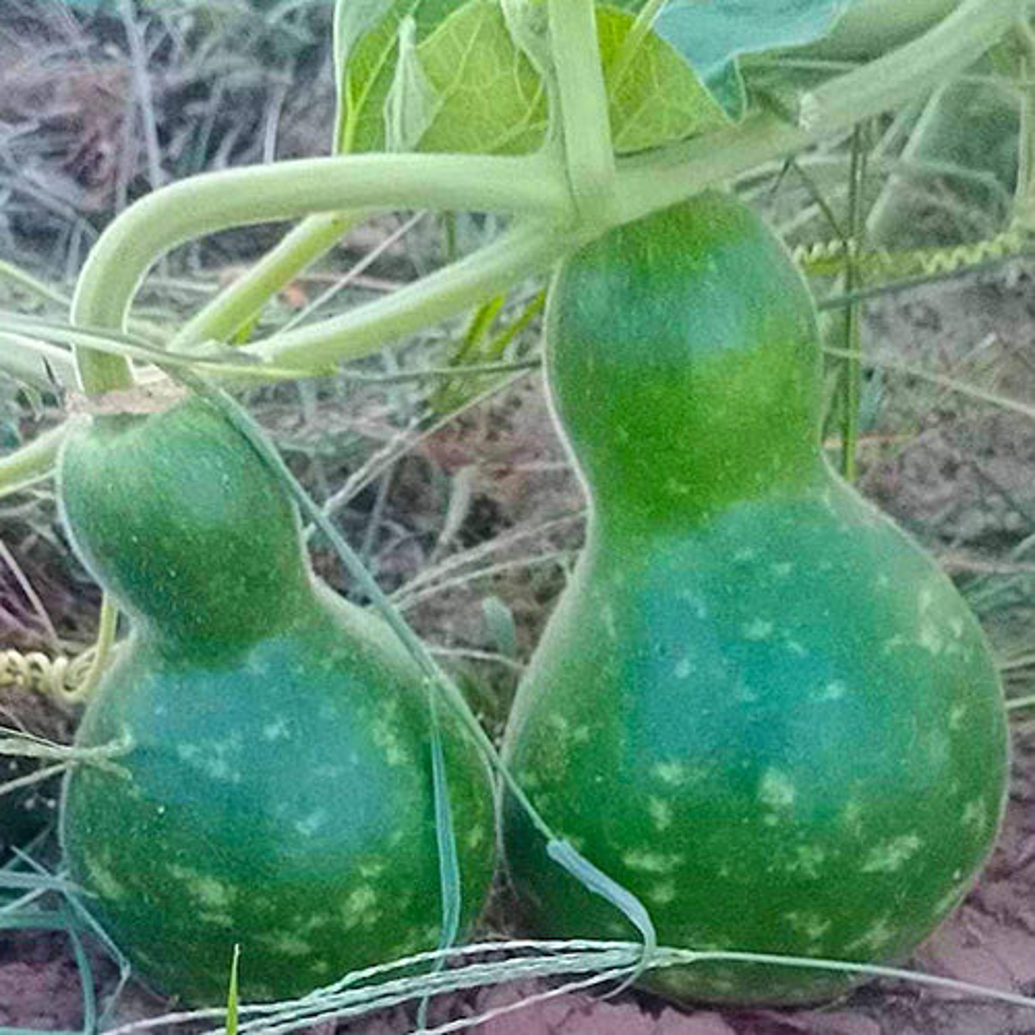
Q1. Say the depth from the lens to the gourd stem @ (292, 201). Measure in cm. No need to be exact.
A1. 71 centimetres

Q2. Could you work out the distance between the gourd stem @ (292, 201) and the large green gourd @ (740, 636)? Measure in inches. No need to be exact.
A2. 6 inches

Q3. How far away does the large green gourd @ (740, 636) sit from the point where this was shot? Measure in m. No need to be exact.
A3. 0.77 metres

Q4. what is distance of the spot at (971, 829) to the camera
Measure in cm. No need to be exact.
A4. 79 centimetres

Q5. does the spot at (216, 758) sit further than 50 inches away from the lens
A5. no

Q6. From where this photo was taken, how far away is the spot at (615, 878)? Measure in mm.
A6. 779 millimetres

